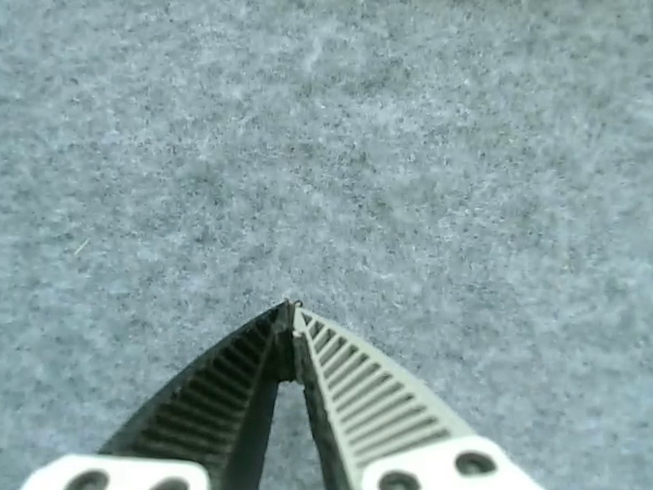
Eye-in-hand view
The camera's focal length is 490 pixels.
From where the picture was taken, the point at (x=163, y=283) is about 13.9 cm away.
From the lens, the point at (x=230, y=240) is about 14.0 cm away.
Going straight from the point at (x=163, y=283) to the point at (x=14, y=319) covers 4.3 cm.
